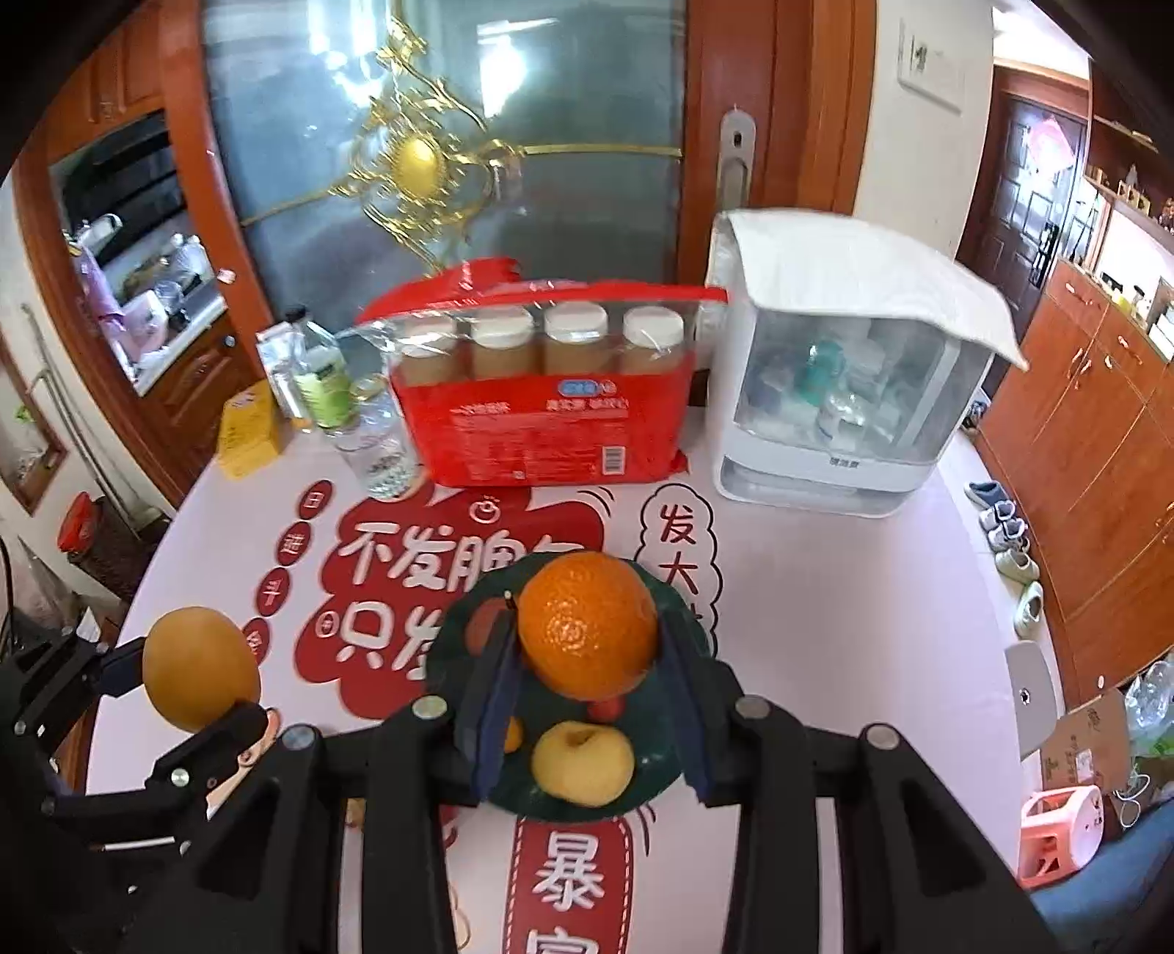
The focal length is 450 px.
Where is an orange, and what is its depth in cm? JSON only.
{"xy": [585, 610], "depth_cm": 10.0}
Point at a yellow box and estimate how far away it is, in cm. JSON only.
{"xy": [250, 428], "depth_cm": 52.5}
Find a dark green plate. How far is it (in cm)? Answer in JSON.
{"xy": [540, 710], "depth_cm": 34.0}
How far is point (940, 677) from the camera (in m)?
0.330
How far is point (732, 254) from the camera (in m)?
0.355
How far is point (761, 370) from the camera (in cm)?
34.6
